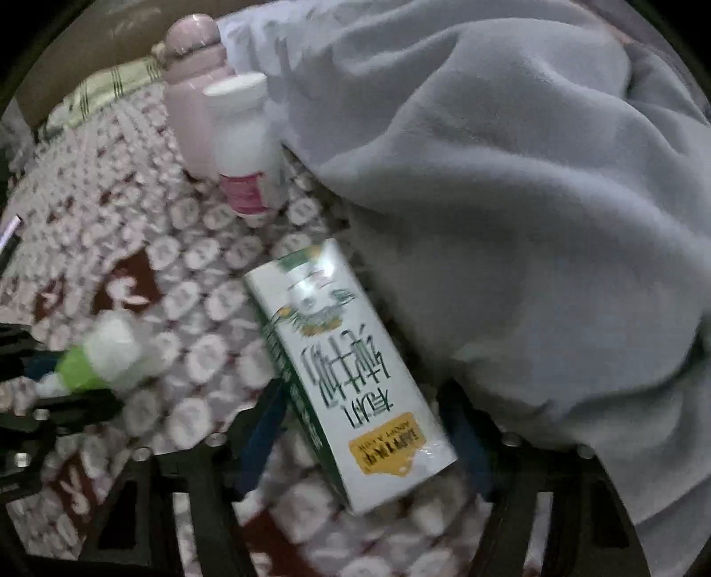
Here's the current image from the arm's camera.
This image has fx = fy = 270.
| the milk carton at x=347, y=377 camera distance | 95 mm |
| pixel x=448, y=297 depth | 84 mm |
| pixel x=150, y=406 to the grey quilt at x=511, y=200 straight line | 181 mm |
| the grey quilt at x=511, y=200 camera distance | 50 mm |
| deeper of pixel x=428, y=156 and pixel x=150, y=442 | pixel x=150, y=442 |
